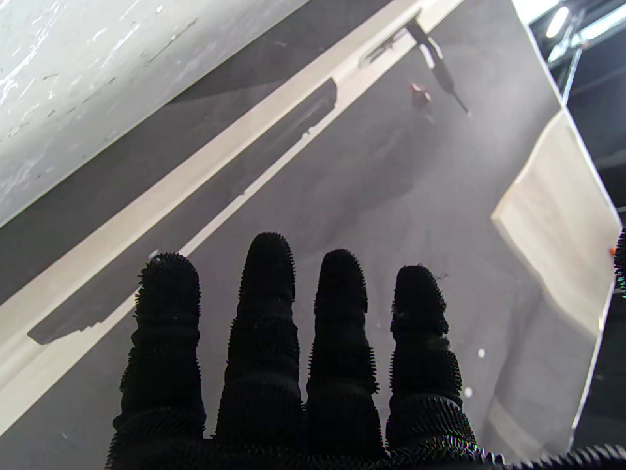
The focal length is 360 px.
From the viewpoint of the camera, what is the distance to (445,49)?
831mm

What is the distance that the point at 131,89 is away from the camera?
397 mm

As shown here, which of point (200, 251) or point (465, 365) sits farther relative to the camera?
point (465, 365)

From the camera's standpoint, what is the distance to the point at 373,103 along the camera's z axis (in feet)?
2.301

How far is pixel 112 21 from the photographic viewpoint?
0.911 ft

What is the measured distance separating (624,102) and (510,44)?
9.614ft

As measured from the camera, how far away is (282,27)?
0.611 m

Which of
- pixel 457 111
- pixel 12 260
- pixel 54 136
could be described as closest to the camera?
pixel 54 136

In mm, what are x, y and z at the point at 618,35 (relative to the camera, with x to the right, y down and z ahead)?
(2621, -1710, 2898)

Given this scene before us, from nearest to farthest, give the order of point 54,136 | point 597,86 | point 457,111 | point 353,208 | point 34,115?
point 34,115 < point 54,136 < point 353,208 < point 457,111 < point 597,86

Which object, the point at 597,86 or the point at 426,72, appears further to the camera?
the point at 597,86

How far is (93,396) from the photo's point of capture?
42.8cm

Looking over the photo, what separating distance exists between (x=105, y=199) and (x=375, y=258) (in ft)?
1.425

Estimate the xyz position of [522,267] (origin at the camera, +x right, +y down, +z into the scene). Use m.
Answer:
(0.530, 0.082, 0.870)

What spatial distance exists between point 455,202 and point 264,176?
0.447 meters

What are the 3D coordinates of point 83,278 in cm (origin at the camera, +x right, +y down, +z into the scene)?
(-27.3, 5.2, 43.9)

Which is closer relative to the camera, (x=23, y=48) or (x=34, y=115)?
(x=23, y=48)

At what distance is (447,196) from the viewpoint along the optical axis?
76.9cm

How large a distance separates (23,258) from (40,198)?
2.75 inches

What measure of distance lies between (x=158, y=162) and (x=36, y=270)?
18.9 centimetres

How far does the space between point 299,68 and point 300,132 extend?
114mm

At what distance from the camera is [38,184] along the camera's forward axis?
0.399 metres

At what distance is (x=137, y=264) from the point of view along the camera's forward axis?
47.1 cm
